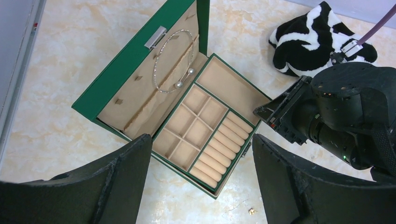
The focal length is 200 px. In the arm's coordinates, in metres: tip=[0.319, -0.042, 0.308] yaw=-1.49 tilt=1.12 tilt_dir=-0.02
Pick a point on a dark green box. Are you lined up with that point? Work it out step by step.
Dark green box: pixel (140, 52)
Spot straight below the gripper: (175, 151)
Error right in the image ≈ -0.056 m
Error up in the image ≈ 0.102 m
Image right, in the arm's axes = (cos(yaw), sin(yaw)) = (cos(-1.49), sin(-1.49)) = (0.081, -0.997)
Image up, in the arm's axes = (-sin(yaw), cos(yaw)) = (0.997, 0.081)
Move = error right × image right + error up × image up = -0.056 × (0.081, -0.997) + 0.102 × (0.997, 0.081) = (0.097, 0.064) m
Target = tip + move = (0.319, -0.042) + (0.097, 0.064) = (0.416, 0.022) m
Length of the move = √(0.097² + 0.064²) = 0.116 m
Lined up (within 0.02 m)? 0.116 ≥ 0.02, so no
